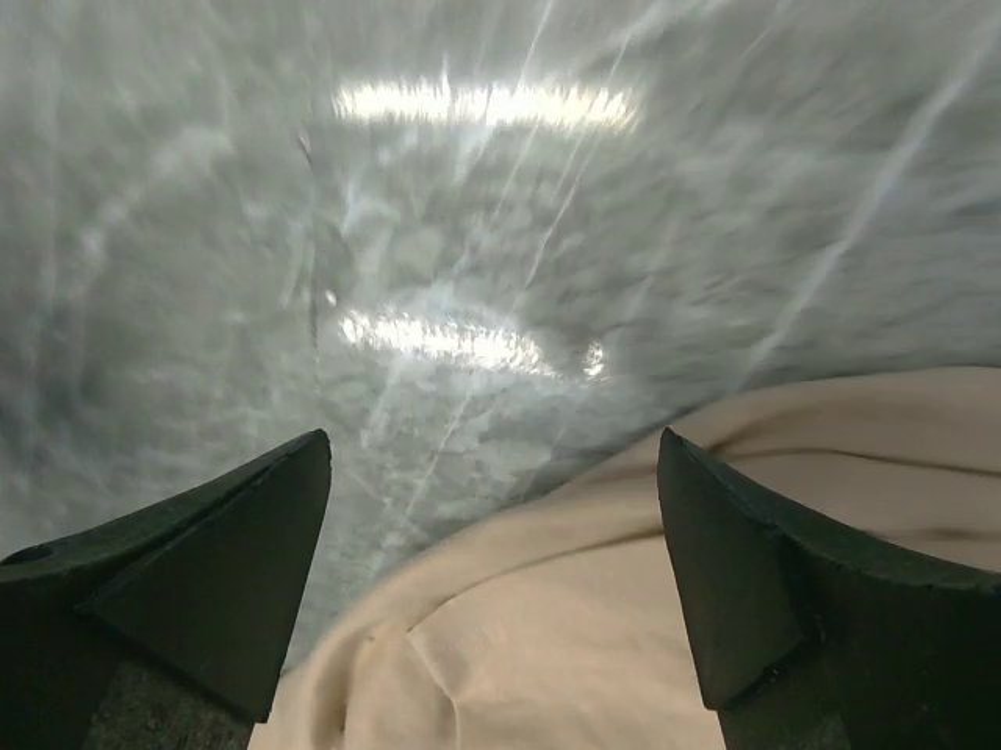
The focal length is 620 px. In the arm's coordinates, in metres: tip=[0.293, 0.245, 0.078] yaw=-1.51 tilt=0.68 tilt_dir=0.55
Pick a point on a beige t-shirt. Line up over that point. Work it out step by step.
Beige t-shirt: at (534, 632)
Going straight down, the gripper lands at: (567, 376)
Error right in the image ≈ -0.003 m
Error up in the image ≈ -0.086 m
Image right, in the arm's axes = (cos(yaw), sin(yaw)) = (cos(-1.51), sin(-1.51)) = (0.061, -0.998)
Image up, in the arm's axes = (-sin(yaw), cos(yaw)) = (0.998, 0.061)
Move = error right * image right + error up * image up = -0.003 * (0.061, -0.998) + (-0.086) * (0.998, 0.061) = (-0.086, -0.002) m
Target = tip + move = (0.293, 0.245) + (-0.086, -0.002) = (0.207, 0.243) m
Length of the move = sqrt((-0.086)^2 + (-0.002)^2) = 0.086 m
Already lined up (within 0.02 m)? 0.086 >= 0.02, so no
